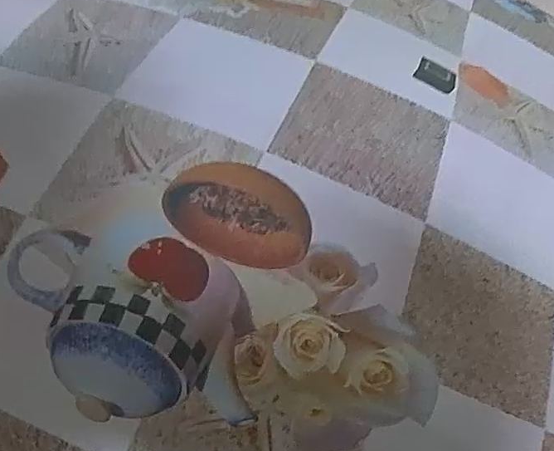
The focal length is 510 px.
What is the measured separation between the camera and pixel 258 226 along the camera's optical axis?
17.5cm

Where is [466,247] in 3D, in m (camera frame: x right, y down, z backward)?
(0.073, 0.007, -0.189)

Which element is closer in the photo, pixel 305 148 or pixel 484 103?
pixel 305 148

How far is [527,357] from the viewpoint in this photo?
169 millimetres

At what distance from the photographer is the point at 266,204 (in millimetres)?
180

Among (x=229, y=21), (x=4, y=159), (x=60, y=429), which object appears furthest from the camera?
(x=229, y=21)

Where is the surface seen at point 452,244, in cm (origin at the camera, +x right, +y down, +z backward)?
(6.7, 0.5, -18.8)

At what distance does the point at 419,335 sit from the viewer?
0.542 feet

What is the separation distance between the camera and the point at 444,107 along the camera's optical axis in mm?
229

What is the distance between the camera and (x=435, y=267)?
0.181 m

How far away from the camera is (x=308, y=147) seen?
198mm

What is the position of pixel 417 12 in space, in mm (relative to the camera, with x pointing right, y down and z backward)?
(78, -129, -274)

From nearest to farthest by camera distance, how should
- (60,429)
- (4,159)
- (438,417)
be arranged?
(60,429), (438,417), (4,159)

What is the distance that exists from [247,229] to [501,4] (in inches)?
10.40

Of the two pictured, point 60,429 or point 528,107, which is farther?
point 528,107

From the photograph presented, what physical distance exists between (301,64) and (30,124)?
0.117m

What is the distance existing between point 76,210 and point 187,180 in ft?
0.132

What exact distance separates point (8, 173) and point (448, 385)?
173 millimetres

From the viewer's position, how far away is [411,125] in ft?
0.711

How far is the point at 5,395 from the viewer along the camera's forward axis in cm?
13.1

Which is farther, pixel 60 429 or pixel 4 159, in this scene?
pixel 4 159

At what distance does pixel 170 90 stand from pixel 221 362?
0.114 meters

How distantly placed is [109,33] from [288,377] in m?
0.172
